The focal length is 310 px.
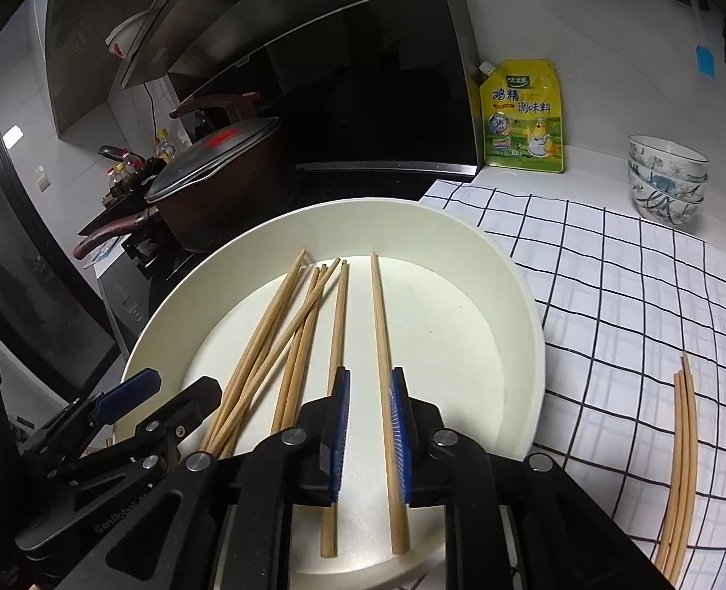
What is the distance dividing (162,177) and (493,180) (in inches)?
16.75

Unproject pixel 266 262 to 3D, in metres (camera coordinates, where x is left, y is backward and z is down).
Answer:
(0.095, -0.292, -0.032)

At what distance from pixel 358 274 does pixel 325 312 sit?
0.05 metres

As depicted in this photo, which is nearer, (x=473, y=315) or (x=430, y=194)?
(x=473, y=315)

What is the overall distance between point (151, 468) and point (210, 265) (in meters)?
0.22

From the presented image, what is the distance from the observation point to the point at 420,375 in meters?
0.19

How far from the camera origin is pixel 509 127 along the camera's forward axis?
36.8 centimetres

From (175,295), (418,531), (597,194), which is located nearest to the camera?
(418,531)

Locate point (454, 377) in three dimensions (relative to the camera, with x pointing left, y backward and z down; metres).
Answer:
(-0.057, -0.181, 0.051)

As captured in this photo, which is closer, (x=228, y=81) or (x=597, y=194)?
(x=597, y=194)

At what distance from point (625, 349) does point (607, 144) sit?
1.104 feet

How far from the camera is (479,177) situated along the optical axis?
15.75 inches

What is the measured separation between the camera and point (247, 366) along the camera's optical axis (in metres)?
0.22

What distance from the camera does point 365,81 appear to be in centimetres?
40.2

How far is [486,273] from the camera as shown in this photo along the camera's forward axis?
18.5 cm

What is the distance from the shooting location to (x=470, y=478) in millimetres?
60

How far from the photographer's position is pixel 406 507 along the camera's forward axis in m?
0.13
